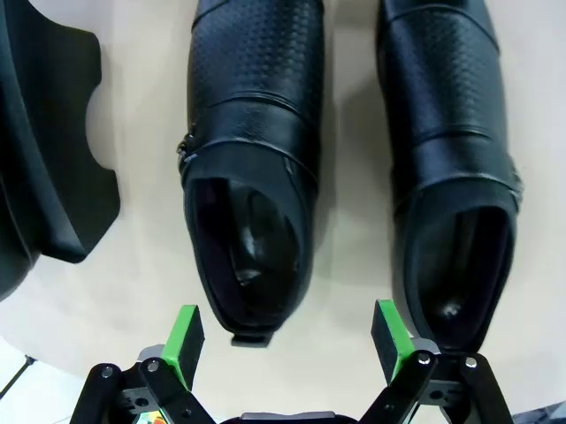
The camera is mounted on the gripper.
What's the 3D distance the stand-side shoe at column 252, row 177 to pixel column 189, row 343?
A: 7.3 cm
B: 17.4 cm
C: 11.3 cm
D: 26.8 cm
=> A: 7.3 cm
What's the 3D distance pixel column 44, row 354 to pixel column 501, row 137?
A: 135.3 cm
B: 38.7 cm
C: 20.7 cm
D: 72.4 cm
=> D: 72.4 cm
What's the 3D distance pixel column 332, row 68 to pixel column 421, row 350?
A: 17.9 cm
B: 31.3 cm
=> A: 17.9 cm
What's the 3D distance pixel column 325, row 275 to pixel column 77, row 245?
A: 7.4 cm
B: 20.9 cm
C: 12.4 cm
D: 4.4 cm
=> B: 20.9 cm
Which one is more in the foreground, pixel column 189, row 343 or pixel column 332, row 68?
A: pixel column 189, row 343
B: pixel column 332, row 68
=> A: pixel column 189, row 343
